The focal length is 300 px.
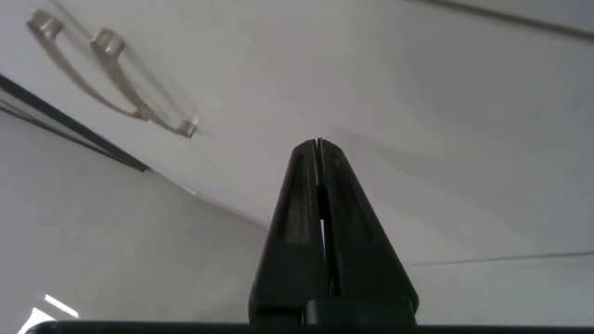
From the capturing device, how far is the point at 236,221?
91.1 centimetres

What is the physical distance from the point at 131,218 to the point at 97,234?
0.113 m

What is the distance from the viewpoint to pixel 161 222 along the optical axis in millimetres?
939

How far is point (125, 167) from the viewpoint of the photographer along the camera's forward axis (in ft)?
3.326

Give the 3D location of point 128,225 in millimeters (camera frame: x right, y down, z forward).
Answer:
(-523, 186, 945)

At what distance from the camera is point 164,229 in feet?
3.050

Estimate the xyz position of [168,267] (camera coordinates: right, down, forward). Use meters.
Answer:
(-0.374, 0.299, 0.890)

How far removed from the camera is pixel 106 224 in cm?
95.4

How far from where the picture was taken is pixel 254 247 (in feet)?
2.889

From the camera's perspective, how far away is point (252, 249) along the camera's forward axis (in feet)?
2.885

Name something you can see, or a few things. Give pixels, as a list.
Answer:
- handles (111, 69)

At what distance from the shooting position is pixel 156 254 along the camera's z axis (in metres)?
0.906
